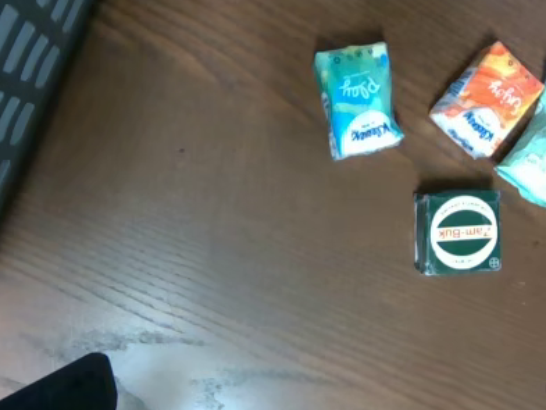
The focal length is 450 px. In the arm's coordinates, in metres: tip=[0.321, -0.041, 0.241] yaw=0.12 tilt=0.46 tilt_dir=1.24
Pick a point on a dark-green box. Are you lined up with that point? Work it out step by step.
Dark-green box: pixel (456, 214)
Spot straight below the gripper: (258, 252)
Offset right in the picture ≈ 0.147 m
Offset up in the picture ≈ 0.030 m
Picture right, in the arm's axes = (cos(yaw), sin(yaw)) = (cos(0.12), sin(0.12)) = (0.993, 0.120)
Picture up, in the arm's axes = (-sin(yaw), cos(yaw)) = (-0.120, 0.993)
Move = offset right × picture right + offset up × picture up = 0.147 × (0.993, 0.120) + 0.030 × (-0.120, 0.993) = (0.142, 0.047) m
Goal = tip + move = (0.321, -0.041) + (0.142, 0.047) = (0.463, 0.006) m
Length of the move = √(0.142² + 0.047²) = 0.150 m
Lined up (within 0.02 m)? 0.150 ≥ 0.02, so no
